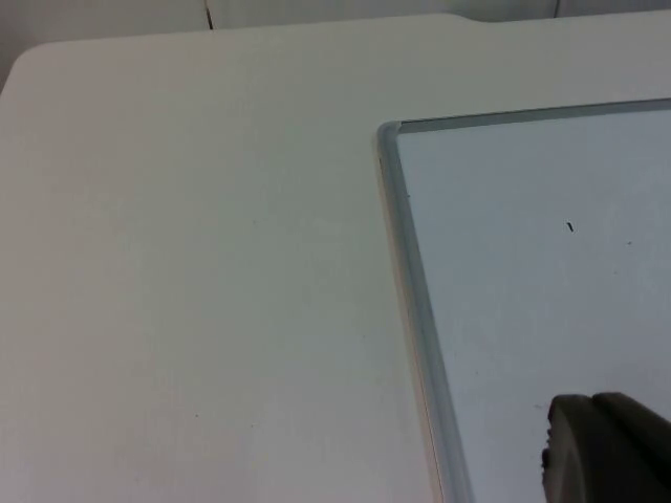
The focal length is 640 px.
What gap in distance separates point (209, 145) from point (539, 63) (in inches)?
13.79

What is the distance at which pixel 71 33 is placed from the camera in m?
0.71

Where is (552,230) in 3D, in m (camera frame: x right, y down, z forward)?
(0.169, -0.026, 0.514)

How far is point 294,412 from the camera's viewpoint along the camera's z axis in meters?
0.42

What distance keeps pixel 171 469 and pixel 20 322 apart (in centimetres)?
16.9

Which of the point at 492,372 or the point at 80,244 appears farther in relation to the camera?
the point at 80,244

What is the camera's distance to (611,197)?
536mm

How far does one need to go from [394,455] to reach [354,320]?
0.343 feet

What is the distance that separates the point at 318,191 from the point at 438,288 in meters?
0.14

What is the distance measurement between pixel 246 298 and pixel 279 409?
0.316 ft

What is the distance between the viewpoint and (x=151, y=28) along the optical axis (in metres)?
0.72

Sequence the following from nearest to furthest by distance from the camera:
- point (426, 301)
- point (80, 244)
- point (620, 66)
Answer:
1. point (426, 301)
2. point (80, 244)
3. point (620, 66)

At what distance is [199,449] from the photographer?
403 mm

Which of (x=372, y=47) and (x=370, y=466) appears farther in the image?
(x=372, y=47)

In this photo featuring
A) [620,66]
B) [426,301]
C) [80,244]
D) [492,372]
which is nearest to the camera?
[492,372]

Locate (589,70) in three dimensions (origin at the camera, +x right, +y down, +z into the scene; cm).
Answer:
(25.4, -19.5, 65.9)

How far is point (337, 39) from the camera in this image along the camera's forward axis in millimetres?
711

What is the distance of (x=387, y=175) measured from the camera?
563 millimetres

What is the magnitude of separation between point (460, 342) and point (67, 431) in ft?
0.87

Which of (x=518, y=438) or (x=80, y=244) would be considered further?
(x=80, y=244)

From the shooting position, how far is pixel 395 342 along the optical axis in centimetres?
45.0

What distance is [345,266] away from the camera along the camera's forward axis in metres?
0.50

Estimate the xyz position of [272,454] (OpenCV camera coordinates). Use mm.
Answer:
(-42, 119, 399)
